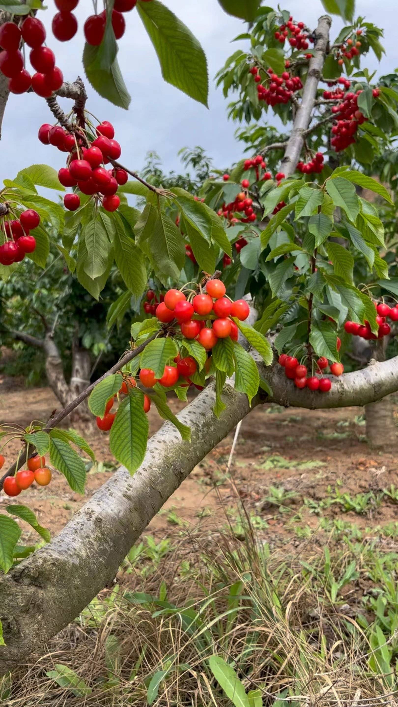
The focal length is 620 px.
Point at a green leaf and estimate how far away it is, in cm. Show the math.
Position in the image: (129, 431)
Opposite edges: (129, 472), (133, 388)
Size in the image = sqrt((133 - 129)**2 + (472 - 388)**2) = 84 px
True size ~ 10.1 cm
Depth = focal length * true size / size in the image = 620 * 10.1 / 84 = 74.5 cm
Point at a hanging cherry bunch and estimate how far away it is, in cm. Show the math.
Position in the image: (88, 161)
Opposite edges: (57, 124), (114, 210)
Size in the image = sqrt((114 - 57)**2 + (210 - 124)**2) = 103 px
True size ~ 12.3 cm
Depth = focal length * true size / size in the image = 620 * 12.3 / 103 = 74.0 cm
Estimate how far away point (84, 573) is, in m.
0.83
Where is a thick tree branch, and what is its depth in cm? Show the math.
Position in the image: (307, 98)
Opposite edges: (287, 176), (327, 15)
Size in the image = sqrt((327 - 287)**2 + (176 - 15)**2) = 166 px
True size ~ 54.7 cm
Depth = focal length * true size / size in the image = 620 * 54.7 / 166 = 204.3 cm
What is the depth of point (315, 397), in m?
1.30
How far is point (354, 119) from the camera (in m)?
1.96
